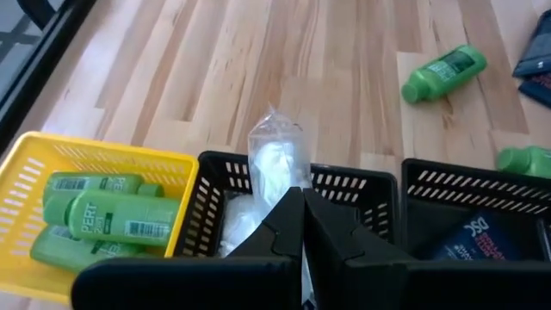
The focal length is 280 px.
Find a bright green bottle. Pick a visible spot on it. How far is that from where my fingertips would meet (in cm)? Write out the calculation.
Where the fingertips would meet: pixel (303, 206), depth ~ 11.0 cm
Bright green bottle: pixel (450, 70), depth ~ 29.5 cm
Ahead = object depth - fingertip depth = 29.5 - 11.0 = 18.5 cm
Right of the fingertips ~ 17.5 cm
Down from the fingertips ~ -11.2 cm
Distance = sqrt(ahead**2 + right**2 + down**2) = sqrt(18.5**2 + 17.5**2 + (-11.2)**2) = 27.8 cm
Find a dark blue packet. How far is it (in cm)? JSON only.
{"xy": [479, 242], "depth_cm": 22.6}
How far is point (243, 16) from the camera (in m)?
0.370
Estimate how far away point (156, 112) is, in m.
0.304
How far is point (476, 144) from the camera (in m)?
0.284
